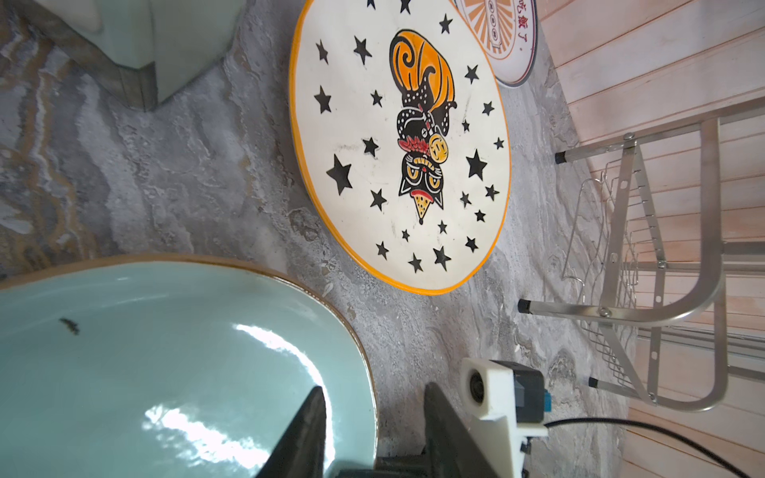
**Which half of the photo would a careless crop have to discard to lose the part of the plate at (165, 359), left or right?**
left

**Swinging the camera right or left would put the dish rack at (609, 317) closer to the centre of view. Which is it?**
right

